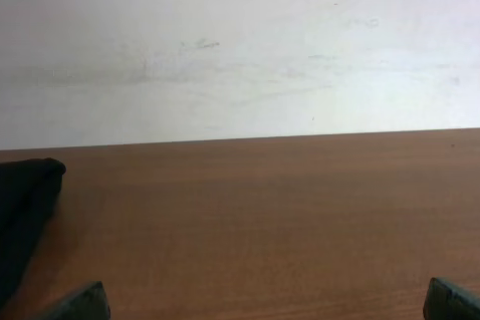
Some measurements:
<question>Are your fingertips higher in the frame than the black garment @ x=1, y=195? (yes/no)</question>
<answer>no</answer>
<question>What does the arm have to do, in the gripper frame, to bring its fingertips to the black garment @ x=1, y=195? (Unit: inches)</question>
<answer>10.6 inches to the left, 3.3 inches down, 8.5 inches forward</answer>
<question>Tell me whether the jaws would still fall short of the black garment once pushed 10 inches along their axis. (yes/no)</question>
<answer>no</answer>
